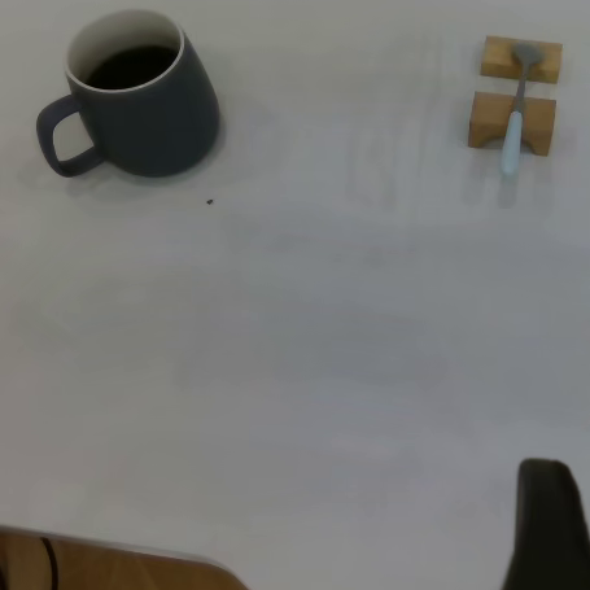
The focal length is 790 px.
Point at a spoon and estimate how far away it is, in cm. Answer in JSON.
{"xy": [528, 55], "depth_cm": 60.8}
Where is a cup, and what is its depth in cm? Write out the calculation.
Position in the image: (143, 96)
Edge pixels: (126, 10), (129, 171)
Size in pixels = √((129 - 126)² + (171 - 10)²) = 161 px
Actual size ≈ 10.8 cm
Depth = focal length · actual size / size in pixels = 790 · 10.8 / 161 = 53.0 cm
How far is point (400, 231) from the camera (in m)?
0.556
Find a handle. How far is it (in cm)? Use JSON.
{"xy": [511, 148], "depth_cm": 55.4}
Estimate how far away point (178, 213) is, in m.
0.562
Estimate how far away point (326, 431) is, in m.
0.484
